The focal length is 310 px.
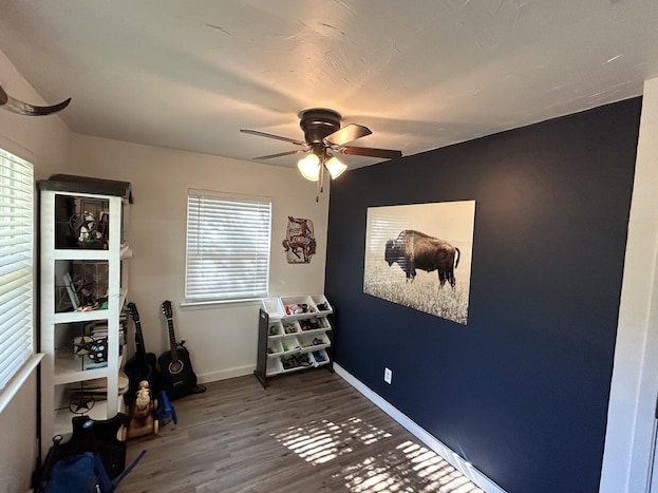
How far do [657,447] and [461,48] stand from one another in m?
1.92

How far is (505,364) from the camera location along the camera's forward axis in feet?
6.67

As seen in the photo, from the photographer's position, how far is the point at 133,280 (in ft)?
9.56

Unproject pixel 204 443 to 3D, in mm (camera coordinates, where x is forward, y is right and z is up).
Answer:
(2404, -955, -1515)

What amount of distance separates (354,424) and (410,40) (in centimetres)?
282

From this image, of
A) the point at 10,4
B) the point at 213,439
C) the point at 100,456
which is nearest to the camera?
the point at 10,4

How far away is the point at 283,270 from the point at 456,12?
9.83ft

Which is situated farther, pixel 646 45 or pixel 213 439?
pixel 213 439

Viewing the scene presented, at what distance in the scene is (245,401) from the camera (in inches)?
118

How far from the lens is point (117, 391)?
2.18m

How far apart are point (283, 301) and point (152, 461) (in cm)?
183

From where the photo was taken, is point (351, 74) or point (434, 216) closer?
point (351, 74)

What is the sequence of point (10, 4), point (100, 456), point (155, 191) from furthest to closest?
1. point (155, 191)
2. point (100, 456)
3. point (10, 4)

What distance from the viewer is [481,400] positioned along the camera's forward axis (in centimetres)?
216

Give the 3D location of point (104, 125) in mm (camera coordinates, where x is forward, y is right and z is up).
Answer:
(2351, -1668, 900)

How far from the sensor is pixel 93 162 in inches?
106

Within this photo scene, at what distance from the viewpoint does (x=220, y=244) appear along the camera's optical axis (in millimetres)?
3292

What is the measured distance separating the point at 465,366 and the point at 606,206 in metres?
1.35

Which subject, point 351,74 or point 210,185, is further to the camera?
point 210,185

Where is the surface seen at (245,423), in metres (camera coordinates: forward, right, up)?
(2.67, -0.71, -1.51)

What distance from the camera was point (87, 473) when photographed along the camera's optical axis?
1.71m

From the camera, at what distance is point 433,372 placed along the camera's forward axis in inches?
99.6

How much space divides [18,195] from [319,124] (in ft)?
5.40
